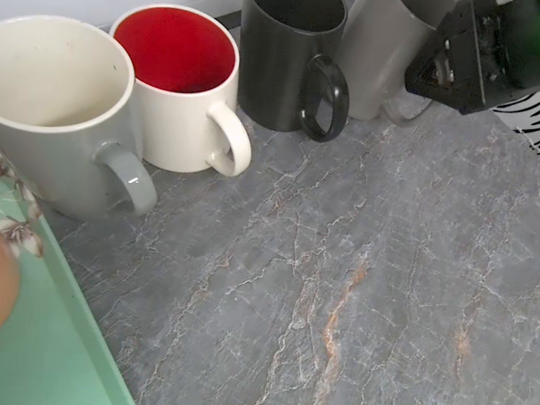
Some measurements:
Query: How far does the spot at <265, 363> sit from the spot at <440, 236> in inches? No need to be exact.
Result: 8 inches.
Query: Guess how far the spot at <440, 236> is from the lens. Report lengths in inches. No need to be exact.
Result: 14 inches.
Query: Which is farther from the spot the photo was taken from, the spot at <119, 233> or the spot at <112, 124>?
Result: The spot at <119, 233>.
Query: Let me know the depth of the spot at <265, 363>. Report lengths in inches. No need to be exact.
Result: 11 inches.
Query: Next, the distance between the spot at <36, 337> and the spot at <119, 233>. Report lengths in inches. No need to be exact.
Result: 3 inches.
